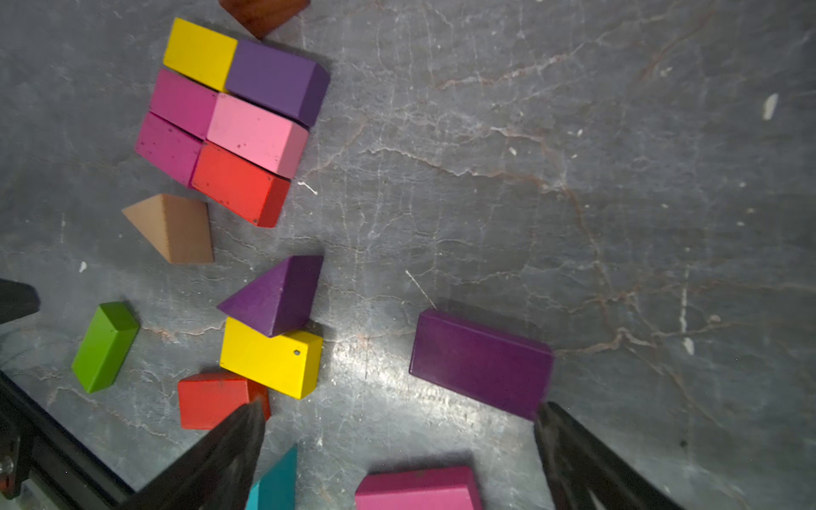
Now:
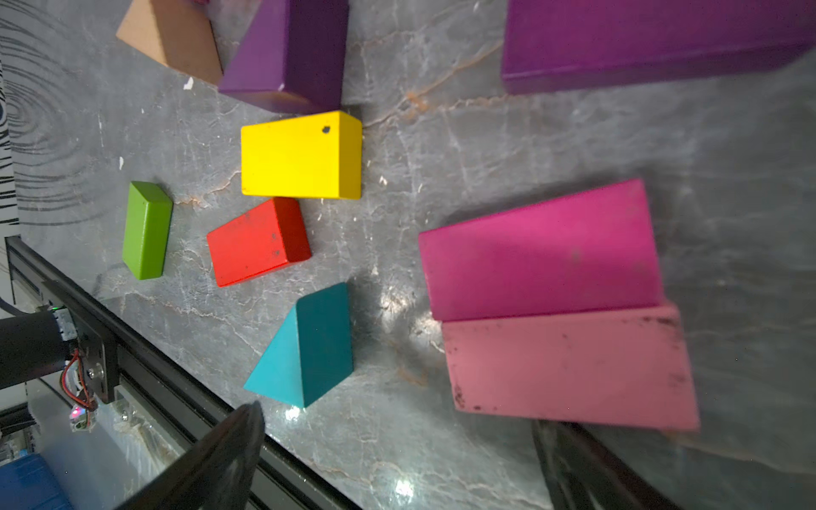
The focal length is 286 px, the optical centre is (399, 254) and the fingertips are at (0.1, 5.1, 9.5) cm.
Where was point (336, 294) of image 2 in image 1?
[289, 457]
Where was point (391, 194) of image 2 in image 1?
[338, 393]
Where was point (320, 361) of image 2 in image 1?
out of view
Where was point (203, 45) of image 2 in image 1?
[200, 231]
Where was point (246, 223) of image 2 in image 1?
[219, 388]
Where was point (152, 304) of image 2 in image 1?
[93, 408]
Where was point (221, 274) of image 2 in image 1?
[188, 419]
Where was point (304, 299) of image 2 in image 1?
[267, 477]
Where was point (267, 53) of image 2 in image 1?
[265, 315]
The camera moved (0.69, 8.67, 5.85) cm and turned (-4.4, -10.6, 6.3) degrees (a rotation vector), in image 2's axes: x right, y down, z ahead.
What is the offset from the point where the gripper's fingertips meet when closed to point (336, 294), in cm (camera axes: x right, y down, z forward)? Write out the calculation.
Match in image 1: (289, 457)
Lens distortion: small, but non-square pixels can throw off triangulation
Depth: about 12.5 cm
Right of the camera: about -2.7 cm
Down from the camera: about 1.6 cm
Offset = (right, down, depth) - fingertips = (-2.7, 1.6, 12.5) - (0.1, 5.1, 9.5) = (-2.8, -3.5, 3.0) cm
Is that point where the fingertips would close? no
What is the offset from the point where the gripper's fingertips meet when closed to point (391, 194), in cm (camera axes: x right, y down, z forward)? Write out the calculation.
Match in image 1: (338, 393)
Lens distortion: small, but non-square pixels can throw off triangulation
Depth: about 11.6 cm
Right of the camera: about -0.3 cm
Down from the camera: about -2.2 cm
Offset = (right, down, depth) - fingertips = (-0.3, -2.2, 11.6) - (0.1, 5.1, 9.5) = (-0.4, -7.3, 2.1) cm
Is that point where the fingertips would close? no
